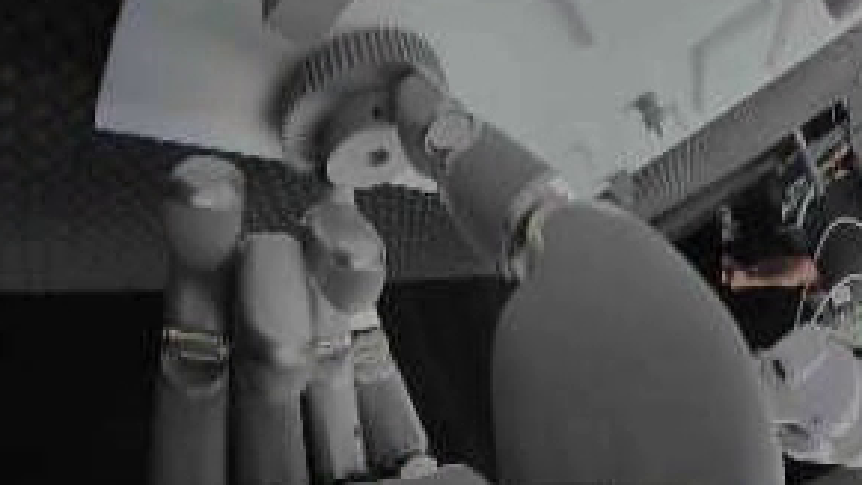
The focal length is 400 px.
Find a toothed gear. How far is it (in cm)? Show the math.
Location: (367, 60)
Edges: (282, 131), (420, 38)
Span in the image = √((420 - 282)² + (131 - 38)²) = 166 px
Real span ≈ 5.2 cm
Depth = focal length · real span / span in the image = 400 · 5.2 / 166 = 12.5 cm
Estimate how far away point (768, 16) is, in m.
0.17
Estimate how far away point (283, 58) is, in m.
0.12
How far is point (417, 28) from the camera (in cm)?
12.4
